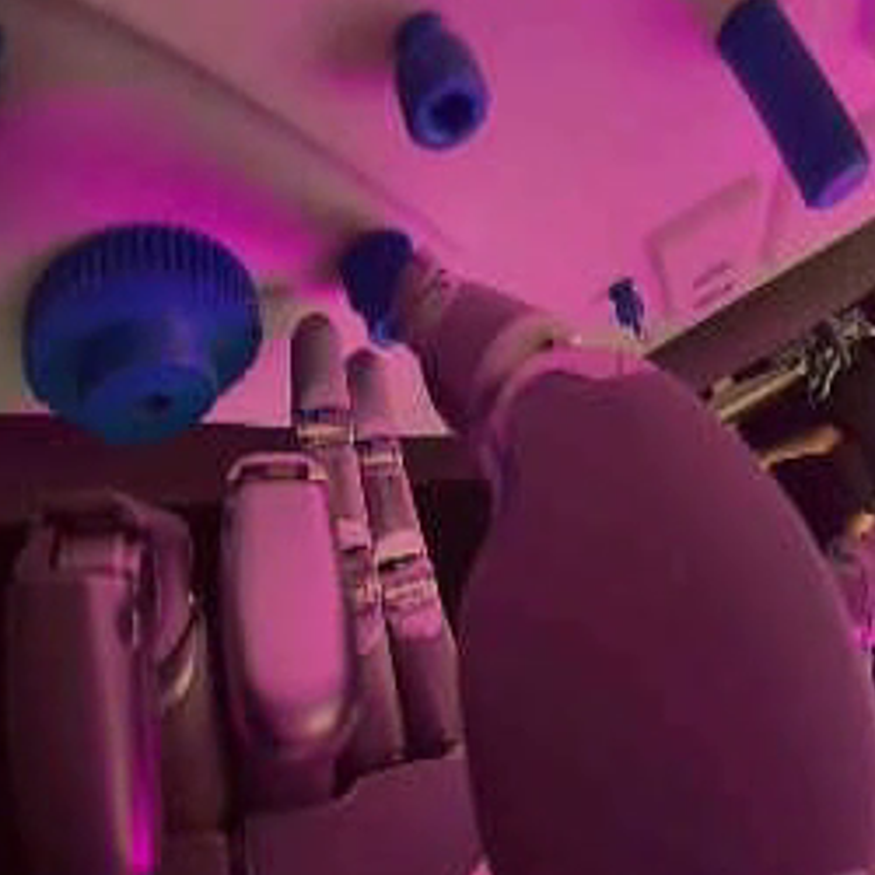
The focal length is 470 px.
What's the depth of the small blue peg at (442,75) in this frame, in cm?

5.7 centimetres

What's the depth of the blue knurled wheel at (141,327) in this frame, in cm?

8.6 centimetres

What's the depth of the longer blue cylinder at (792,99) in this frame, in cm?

6.9 centimetres

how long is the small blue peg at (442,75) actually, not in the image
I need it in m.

0.019 metres

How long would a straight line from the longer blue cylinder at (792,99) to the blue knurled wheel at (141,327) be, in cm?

14.1 centimetres

